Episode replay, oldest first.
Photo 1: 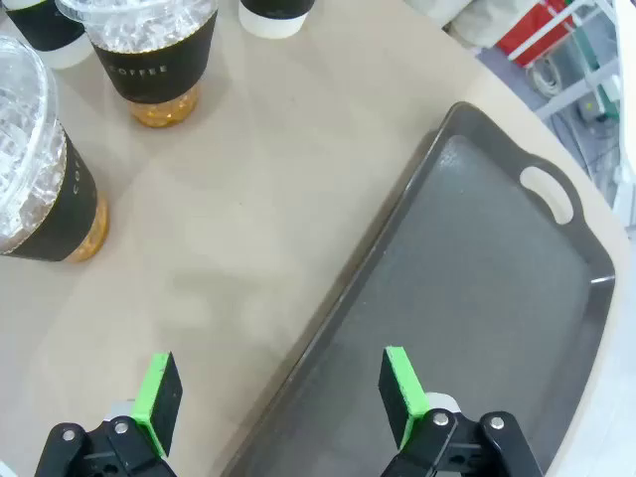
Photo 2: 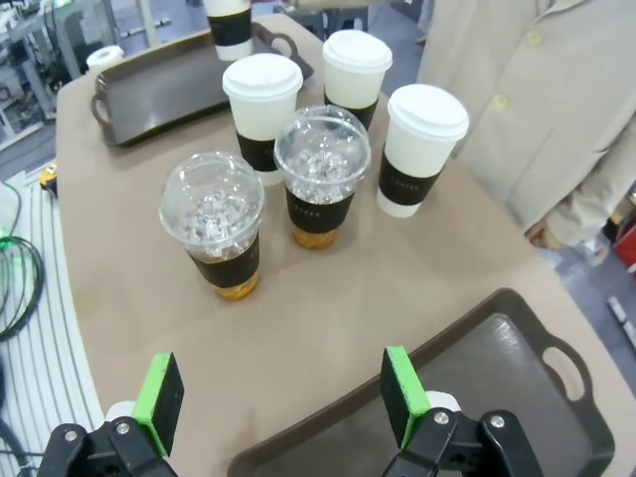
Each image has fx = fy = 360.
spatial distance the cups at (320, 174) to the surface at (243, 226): 3.3 inches
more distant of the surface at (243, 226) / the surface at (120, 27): The surface at (120, 27)
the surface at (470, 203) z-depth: 19.6 inches
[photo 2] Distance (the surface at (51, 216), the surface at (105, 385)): 18.9 inches
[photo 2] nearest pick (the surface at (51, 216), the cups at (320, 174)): The cups at (320, 174)
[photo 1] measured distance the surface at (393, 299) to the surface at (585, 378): 9.8 inches
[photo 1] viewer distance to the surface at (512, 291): 11.9 inches
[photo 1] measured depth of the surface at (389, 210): 11.1 inches
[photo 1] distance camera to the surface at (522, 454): 2.8 inches
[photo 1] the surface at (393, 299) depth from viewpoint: 10.6 inches
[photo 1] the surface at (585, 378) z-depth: 11.4 inches
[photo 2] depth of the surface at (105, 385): 13.2 inches
